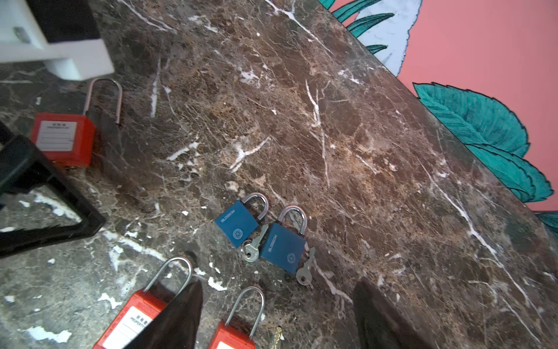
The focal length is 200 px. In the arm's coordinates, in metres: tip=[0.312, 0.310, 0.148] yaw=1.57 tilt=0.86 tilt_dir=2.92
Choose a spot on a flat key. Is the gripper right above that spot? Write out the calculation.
Flat key: at (252, 246)
Where the gripper would land: (244, 273)
Offset right in the image ≈ 0.008 m
Offset up in the image ≈ 0.026 m
Image right, in the arm's axes = (cos(yaw), sin(yaw)) = (cos(1.57), sin(1.57)) = (0.001, 1.000)
Image up, in the arm's axes = (-sin(yaw), cos(yaw)) = (-1.000, 0.001)
Move = offset right × image right + offset up × image up = 0.008 × (0.001, 1.000) + 0.026 × (-1.000, 0.001) = (-0.026, 0.008) m
Goal = tip + move = (0.312, 0.310) + (-0.026, 0.008) = (0.286, 0.318) m
Length of the move = √((-0.026)² + 0.008²) = 0.027 m
Lined up (within 0.02 m)? 0.027 ≥ 0.02, so no
